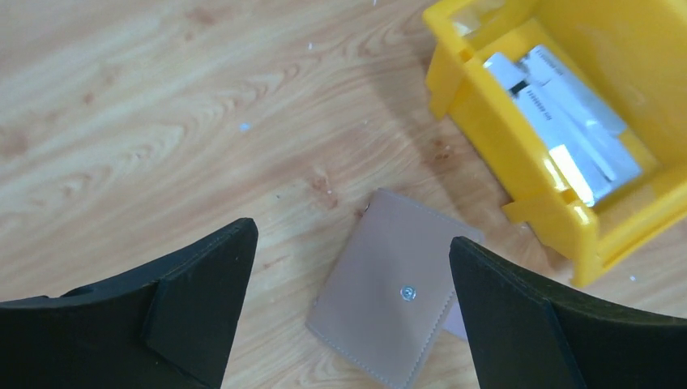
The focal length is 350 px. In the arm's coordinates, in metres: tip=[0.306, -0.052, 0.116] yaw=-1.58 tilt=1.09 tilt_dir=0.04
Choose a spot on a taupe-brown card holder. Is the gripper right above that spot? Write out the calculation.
Taupe-brown card holder: at (381, 292)
Spot straight below the gripper: (361, 253)
Error right in the image ≈ 0.013 m
Error up in the image ≈ -0.024 m
Image right, in the arm's axes = (cos(yaw), sin(yaw)) = (cos(-1.58), sin(-1.58)) = (-0.009, -1.000)
Image up, in the arm's axes = (-sin(yaw), cos(yaw)) = (1.000, -0.009)
Move = error right * image right + error up * image up = 0.013 * (-0.009, -1.000) + (-0.024) * (1.000, -0.009) = (-0.024, -0.013) m
Target = tip + move = (0.306, -0.052) + (-0.024, -0.013) = (0.282, -0.065) m
Distance to move = sqrt((-0.024)^2 + (-0.013)^2) = 0.027 m
Lined up (within 0.02 m)? 0.027 >= 0.02, so no
